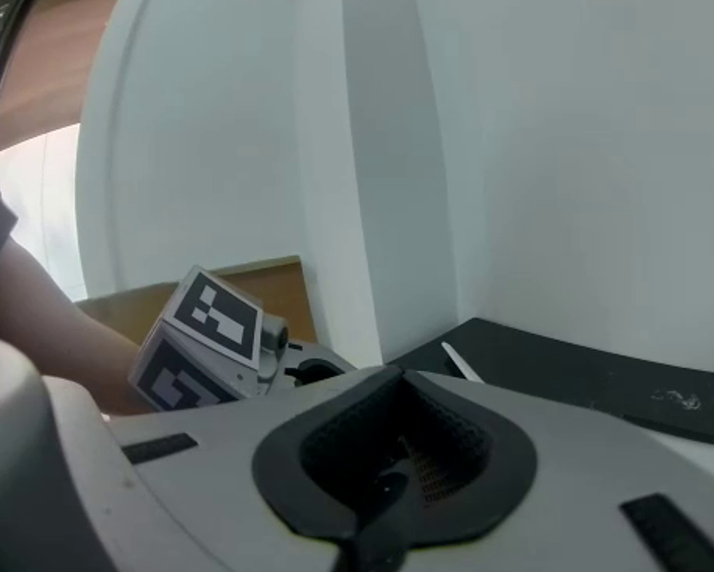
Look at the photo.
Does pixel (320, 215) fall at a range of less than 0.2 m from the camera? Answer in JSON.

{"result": false}

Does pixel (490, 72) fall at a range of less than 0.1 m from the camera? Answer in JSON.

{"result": false}

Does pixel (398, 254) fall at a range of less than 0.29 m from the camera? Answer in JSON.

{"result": false}

